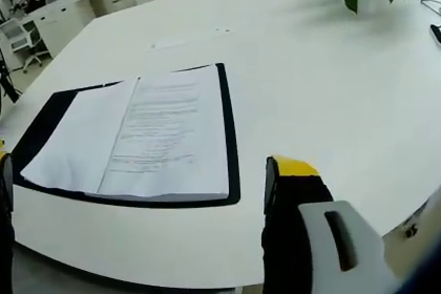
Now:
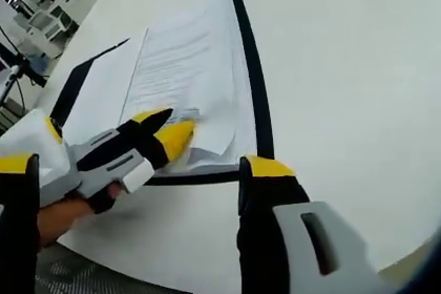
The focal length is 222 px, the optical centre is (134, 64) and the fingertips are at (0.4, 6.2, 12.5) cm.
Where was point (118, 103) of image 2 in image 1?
[108, 137]
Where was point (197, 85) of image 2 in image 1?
[184, 138]
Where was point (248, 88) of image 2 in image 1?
[224, 149]
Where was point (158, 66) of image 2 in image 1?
[149, 114]
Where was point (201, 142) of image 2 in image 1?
[184, 180]
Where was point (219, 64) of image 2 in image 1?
[204, 125]
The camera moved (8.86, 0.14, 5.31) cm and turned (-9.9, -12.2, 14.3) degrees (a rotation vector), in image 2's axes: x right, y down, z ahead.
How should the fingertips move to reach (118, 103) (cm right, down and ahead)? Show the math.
In image 1: (108, 137)
Lens distortion: small
With the camera's turn undone = (108, 137) rotated by (9.9, 12.2, -14.3) degrees = (169, 95)
Disparity in x = 169 - 118 = 51 px
Pixels from centre = 169 - 134 = 35 px
Depth = (focal length · move right - pixels from centre · move ahead) / disparity = (222 · 8.86 - 35 · 5.31) / 51 = (1966.92 - 185.85) / 51 = 1781.07 / 51 = 34.9 cm
Right of the camera = (x - centre x) · depth / focal length = (118 - 134) · 34.9 / 222 = -2.5 cm
Down from the camera = (y - centre y) · depth / focal length = (103 - 64) · 34.9 / 222 = 6.1 cm
Offset = (right, down, depth) - fingertips = (-2.5, 6.1, 34.9) - (0.4, 6.2, 12.5) = (-2.9, -0.1, 22.4) cm
Between the fingers? no
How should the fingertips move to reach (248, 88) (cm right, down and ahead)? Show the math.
In image 1: (224, 149)
Lens distortion: too large to triangulate
Depth ≈ 20.9 cm
Right of the camera ≈ 11.8 cm
Down from the camera ≈ 2.5 cm
Offset = (right, down, depth) - fingertips = (11.8, 2.5, 20.9) - (0.4, 6.2, 12.5) = (11.4, -3.7, 8.4) cm
Between the fingers? no
